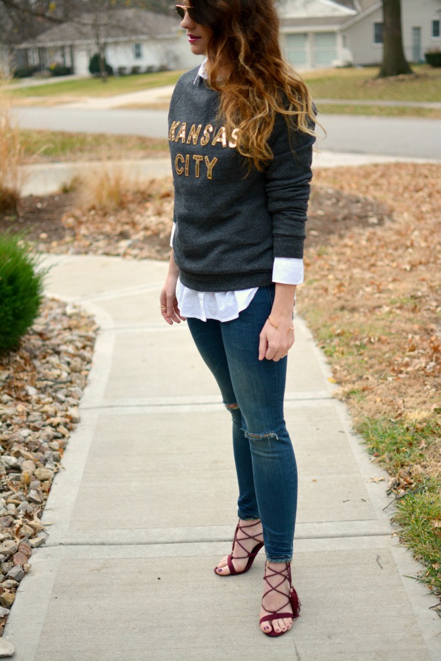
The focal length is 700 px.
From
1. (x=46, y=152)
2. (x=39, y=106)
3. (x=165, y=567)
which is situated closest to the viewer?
(x=165, y=567)

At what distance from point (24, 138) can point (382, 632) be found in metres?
8.98

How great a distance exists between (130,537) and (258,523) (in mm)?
596

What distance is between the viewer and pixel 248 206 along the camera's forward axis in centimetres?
207

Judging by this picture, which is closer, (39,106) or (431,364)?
(431,364)

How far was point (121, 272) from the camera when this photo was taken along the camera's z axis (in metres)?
6.85

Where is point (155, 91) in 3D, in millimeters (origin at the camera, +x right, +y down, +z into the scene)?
(-3412, -12515, 36781)

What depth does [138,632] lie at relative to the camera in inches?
92.7

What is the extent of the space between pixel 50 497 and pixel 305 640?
4.73ft

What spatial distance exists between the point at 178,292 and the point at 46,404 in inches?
77.9

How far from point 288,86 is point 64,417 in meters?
2.52

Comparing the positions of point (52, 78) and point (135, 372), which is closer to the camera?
point (135, 372)

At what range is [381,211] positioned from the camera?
852cm

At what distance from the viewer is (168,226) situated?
313 inches

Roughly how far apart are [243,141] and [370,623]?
161 cm

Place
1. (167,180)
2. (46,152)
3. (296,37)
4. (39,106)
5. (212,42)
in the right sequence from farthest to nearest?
(296,37)
(39,106)
(46,152)
(167,180)
(212,42)

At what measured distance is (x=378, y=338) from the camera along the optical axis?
4.74 meters

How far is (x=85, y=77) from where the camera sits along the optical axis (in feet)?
186

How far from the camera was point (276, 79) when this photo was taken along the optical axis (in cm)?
201

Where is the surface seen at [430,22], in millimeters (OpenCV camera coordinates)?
(12359, -18158, 41406)

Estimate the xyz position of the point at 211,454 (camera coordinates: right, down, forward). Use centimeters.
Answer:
(-5, 63, 356)

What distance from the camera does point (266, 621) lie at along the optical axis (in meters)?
2.33

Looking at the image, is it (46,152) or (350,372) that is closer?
(350,372)
